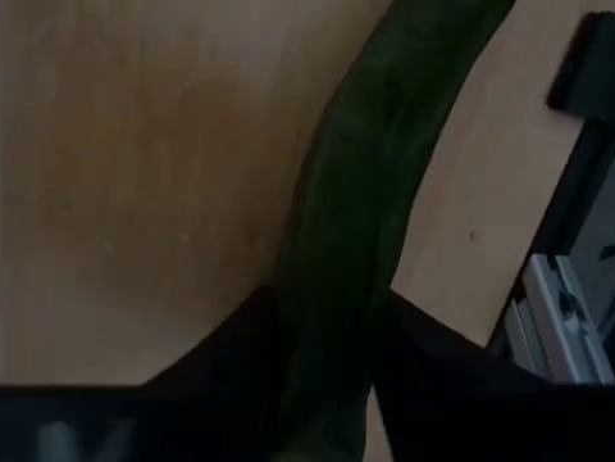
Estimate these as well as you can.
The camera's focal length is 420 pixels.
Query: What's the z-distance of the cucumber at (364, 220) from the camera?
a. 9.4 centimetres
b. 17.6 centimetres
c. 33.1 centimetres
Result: a
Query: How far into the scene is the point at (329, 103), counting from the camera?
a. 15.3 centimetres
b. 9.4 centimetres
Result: b
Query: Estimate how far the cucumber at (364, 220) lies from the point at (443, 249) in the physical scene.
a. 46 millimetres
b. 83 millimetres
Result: a
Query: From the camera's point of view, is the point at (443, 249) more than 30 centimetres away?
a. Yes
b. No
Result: b
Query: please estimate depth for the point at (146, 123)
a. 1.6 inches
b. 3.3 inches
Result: b
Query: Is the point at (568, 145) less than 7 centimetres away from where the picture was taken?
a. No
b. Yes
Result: a
